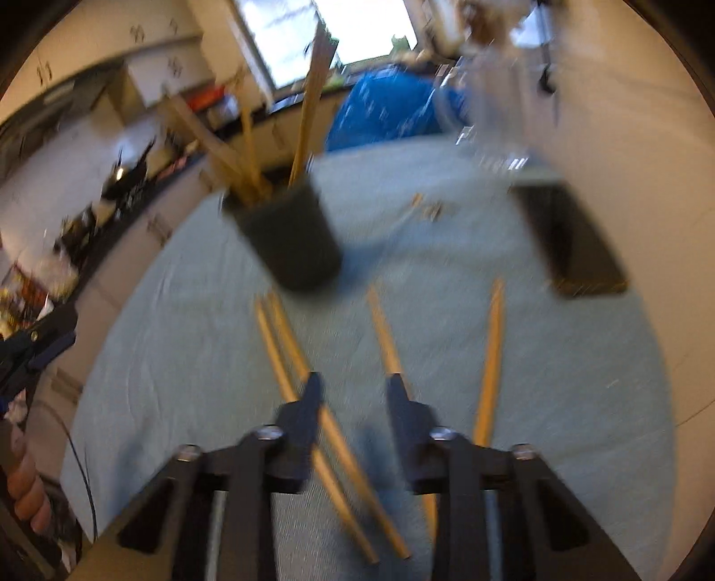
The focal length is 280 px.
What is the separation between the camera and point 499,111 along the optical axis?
22.2cm

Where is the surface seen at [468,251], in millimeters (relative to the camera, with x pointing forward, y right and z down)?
(211, 97, -47)

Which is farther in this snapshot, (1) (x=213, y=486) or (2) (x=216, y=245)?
(2) (x=216, y=245)

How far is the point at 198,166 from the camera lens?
1115 mm

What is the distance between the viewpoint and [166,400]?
211 millimetres

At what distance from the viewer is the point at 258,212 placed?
0.545 ft

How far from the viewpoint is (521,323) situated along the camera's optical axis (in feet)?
0.52

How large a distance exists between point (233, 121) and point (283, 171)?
159.4 centimetres

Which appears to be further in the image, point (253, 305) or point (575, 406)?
point (253, 305)

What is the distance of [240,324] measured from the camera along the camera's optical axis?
0.792 ft

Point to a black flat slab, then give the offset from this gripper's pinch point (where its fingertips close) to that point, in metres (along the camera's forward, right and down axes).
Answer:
(576, 241), offset (0.041, 0.190, -0.094)

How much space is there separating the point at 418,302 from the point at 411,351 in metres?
0.04

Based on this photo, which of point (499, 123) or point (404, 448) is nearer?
point (404, 448)

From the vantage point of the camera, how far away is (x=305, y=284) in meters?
0.22

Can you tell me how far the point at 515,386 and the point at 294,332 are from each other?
0.17 meters

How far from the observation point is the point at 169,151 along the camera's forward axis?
51.97 inches

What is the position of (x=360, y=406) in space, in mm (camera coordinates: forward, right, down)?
(162, 5, 60)

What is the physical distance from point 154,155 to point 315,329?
196.3cm
